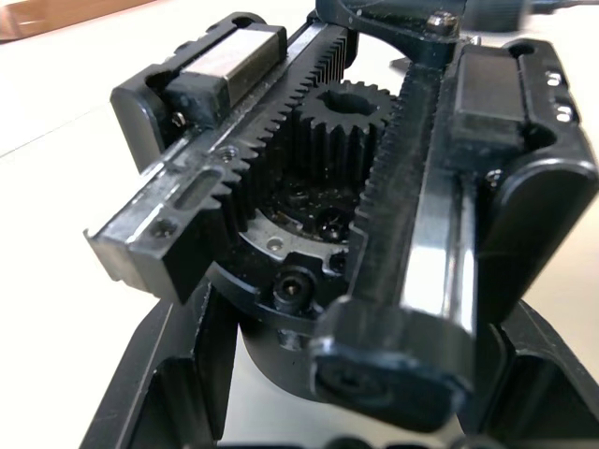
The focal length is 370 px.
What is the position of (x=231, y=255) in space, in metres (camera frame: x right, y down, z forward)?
(-0.011, 0.006, 0.062)

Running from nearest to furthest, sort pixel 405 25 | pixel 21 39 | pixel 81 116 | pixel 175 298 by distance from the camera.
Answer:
1. pixel 175 298
2. pixel 405 25
3. pixel 81 116
4. pixel 21 39

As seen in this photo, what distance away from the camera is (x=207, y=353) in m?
0.06

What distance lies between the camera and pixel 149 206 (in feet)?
0.18

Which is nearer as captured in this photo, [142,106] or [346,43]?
[142,106]

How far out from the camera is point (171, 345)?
6.0 cm

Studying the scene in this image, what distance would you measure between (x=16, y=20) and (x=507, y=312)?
48.2cm

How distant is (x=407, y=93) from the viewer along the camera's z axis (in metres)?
0.06

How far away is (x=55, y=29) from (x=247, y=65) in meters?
0.44

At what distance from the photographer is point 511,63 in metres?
0.06

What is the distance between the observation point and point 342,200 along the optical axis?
2.64 inches

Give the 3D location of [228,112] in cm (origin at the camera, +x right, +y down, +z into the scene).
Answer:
(-1.2, -1.9, 6.6)

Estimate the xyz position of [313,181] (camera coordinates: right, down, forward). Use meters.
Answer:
(0.003, -0.007, 0.069)

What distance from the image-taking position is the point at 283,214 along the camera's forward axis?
66 mm

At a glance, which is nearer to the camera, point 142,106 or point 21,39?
point 142,106

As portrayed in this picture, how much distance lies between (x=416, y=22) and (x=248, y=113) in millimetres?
38

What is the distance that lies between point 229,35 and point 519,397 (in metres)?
0.09

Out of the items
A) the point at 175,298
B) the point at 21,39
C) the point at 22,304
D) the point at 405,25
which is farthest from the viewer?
the point at 21,39

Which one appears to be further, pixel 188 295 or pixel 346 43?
pixel 346 43

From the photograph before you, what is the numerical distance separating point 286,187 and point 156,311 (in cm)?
3.3

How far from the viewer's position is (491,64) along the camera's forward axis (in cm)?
6.0

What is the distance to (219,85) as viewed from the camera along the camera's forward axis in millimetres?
63

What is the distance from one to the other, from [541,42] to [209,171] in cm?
6.2
